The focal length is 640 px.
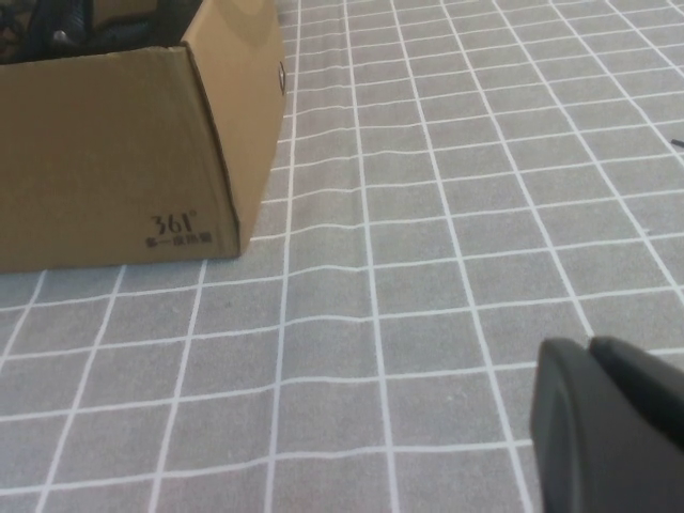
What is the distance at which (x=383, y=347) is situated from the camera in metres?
0.308

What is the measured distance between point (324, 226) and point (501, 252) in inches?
4.17

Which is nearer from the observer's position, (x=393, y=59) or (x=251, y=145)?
(x=251, y=145)

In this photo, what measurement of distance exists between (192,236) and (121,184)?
0.048m

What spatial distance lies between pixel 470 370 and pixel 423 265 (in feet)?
0.253

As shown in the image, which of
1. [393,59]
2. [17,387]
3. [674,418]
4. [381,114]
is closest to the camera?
[674,418]

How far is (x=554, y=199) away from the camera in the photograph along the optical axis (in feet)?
1.260

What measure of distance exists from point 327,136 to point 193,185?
0.161 m

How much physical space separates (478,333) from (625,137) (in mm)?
206

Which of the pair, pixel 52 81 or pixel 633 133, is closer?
pixel 52 81

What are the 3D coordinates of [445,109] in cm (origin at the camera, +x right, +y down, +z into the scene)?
(8.5, -11.6, 48.6)

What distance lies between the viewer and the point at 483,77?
0.520m

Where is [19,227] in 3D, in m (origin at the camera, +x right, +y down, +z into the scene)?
(-0.175, -0.020, 0.363)

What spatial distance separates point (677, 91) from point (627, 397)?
17.66 inches

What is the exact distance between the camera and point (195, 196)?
1.131 ft

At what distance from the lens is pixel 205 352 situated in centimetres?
32.0

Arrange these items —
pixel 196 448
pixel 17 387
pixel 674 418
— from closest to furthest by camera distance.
pixel 674 418, pixel 196 448, pixel 17 387

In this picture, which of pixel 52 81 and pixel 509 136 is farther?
pixel 509 136

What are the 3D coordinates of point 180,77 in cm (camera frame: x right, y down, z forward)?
(-7.1, -8.7, 30.2)

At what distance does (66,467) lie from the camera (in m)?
0.277

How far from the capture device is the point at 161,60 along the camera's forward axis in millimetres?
296

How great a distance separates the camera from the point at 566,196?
386mm

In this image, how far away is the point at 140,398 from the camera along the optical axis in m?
0.302
